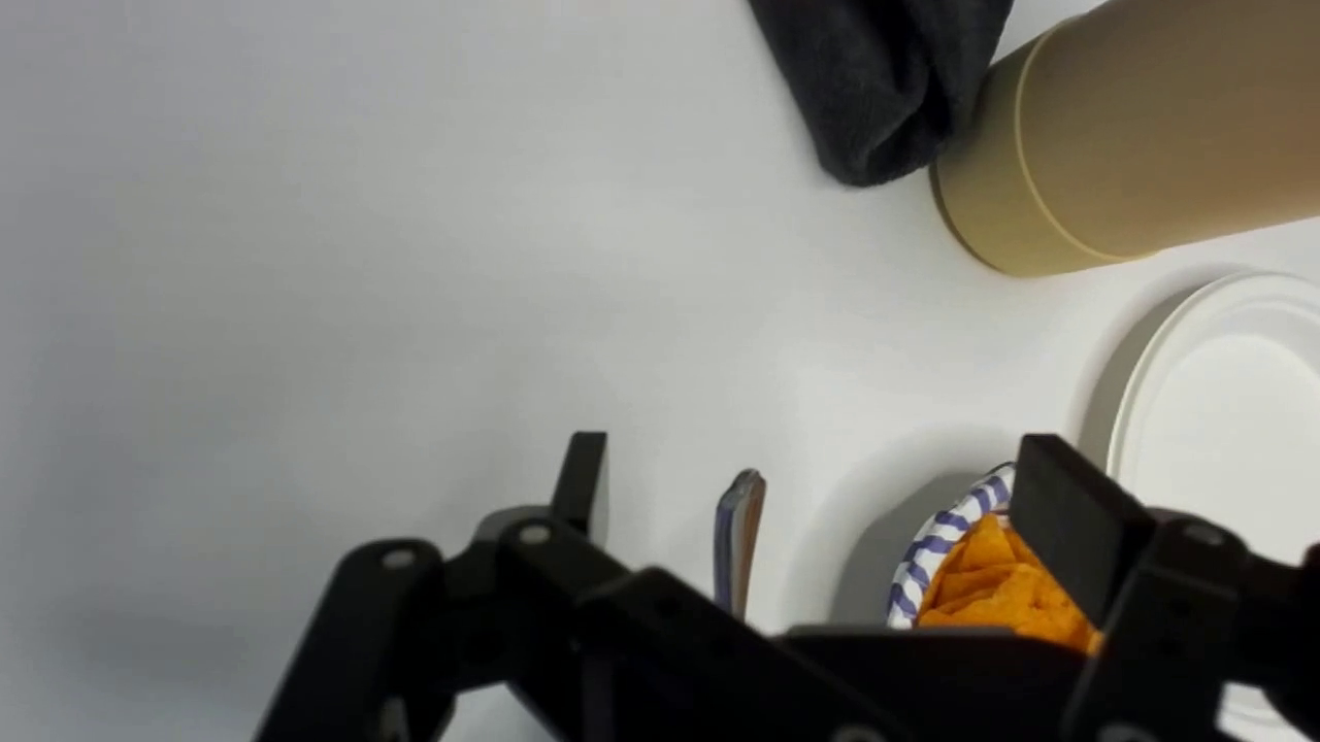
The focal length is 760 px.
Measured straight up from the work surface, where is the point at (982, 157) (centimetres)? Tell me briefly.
It's 3.3 centimeters up.
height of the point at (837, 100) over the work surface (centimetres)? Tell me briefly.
Its height is 2.1 centimeters.
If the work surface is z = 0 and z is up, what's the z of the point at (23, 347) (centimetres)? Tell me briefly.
It's 0.0 centimeters up.
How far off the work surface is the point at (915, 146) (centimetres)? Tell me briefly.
Its height is 2.1 centimeters.
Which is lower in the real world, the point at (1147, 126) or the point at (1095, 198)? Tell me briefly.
It's the point at (1095, 198).
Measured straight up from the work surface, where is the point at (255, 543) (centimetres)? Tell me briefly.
Its height is 0.0 centimeters.
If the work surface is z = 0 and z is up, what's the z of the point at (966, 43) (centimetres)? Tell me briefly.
It's 4.0 centimeters up.
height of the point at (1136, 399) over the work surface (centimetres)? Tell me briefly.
Its height is 1.8 centimeters.
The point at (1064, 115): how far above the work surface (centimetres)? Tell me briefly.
Its height is 6.8 centimeters.
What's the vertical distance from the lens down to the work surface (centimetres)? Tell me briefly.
It's 25.4 centimeters up.
